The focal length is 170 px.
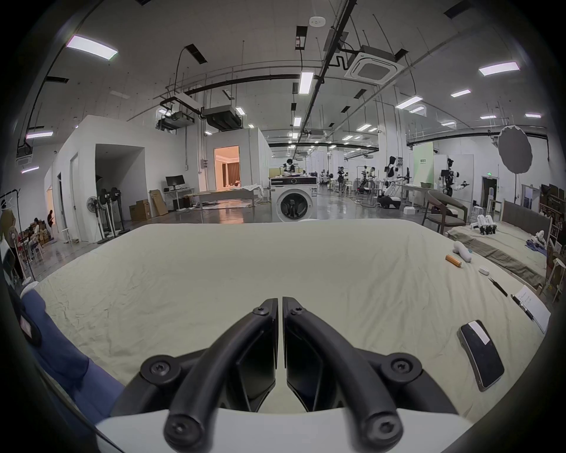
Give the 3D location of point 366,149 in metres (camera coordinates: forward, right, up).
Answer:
(7.209, 4.214, 3.926)

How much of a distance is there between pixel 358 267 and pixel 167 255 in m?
0.706

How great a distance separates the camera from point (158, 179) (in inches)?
183.02

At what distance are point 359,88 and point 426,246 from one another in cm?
874.2

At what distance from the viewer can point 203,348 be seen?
0.219 metres

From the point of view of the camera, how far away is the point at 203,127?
5.851m

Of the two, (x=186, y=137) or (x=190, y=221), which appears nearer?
(x=190, y=221)

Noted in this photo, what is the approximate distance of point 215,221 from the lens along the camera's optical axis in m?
3.618

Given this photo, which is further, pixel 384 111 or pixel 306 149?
pixel 306 149

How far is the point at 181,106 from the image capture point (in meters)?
4.549

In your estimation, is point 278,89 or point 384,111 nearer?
point 384,111

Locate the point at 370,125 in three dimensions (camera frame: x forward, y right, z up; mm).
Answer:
(6494, 4245, 4945)

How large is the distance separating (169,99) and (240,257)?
5.789m

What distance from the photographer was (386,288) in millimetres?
352

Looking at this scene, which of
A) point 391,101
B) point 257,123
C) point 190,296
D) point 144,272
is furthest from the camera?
point 257,123

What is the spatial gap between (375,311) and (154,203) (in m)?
6.145

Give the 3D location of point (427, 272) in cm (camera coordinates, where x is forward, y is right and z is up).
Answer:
(38.0, 44.6, -14.0)

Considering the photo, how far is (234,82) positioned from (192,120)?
2.739 m

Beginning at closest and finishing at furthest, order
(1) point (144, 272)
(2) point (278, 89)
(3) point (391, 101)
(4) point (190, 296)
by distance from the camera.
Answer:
(4) point (190, 296)
(1) point (144, 272)
(3) point (391, 101)
(2) point (278, 89)

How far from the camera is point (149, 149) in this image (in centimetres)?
394.6

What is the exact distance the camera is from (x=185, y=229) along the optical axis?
0.924 meters

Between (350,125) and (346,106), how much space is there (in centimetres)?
138.7

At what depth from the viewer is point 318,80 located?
3354 mm
